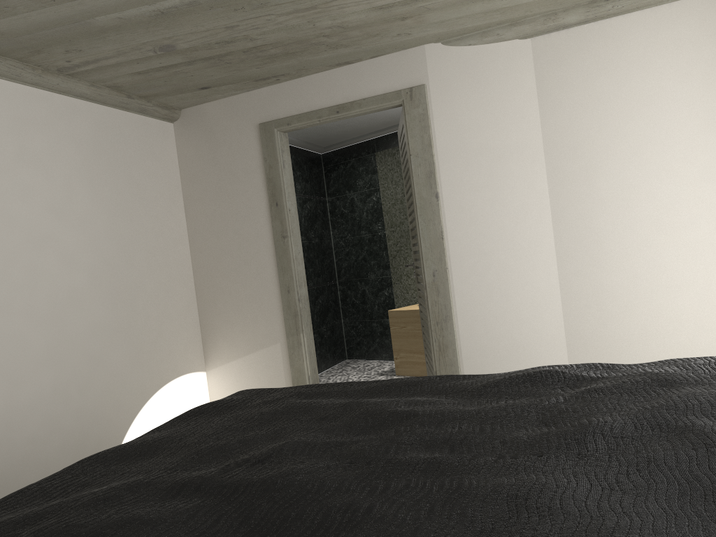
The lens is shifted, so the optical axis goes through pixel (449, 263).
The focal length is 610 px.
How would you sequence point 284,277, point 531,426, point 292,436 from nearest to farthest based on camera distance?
point 531,426
point 292,436
point 284,277

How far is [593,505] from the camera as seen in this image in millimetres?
1251

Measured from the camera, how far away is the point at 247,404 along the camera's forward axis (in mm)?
2588

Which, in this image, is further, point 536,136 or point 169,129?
point 169,129

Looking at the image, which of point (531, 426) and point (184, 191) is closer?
point (531, 426)

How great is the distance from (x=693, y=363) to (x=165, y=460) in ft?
6.18

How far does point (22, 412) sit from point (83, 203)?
1445mm

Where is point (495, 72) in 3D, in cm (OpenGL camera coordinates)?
(32, 132, -422)

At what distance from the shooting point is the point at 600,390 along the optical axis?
210 cm

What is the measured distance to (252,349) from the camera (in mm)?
5125

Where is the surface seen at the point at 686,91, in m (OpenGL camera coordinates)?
(1.48, 1.07, -3.81)

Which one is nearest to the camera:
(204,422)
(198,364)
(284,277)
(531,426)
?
(531,426)

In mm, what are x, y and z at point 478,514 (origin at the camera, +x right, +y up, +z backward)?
(59, -515, -1254)

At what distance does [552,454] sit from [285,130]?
3951 mm

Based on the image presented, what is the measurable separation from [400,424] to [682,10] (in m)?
3.19

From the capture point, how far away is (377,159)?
7.56 meters

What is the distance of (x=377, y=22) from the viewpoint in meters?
3.80

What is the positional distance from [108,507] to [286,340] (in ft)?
11.4

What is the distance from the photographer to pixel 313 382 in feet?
16.2

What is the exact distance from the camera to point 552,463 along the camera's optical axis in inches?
58.8

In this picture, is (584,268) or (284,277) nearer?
(584,268)

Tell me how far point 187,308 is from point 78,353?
117 centimetres

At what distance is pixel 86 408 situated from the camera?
13.4 feet
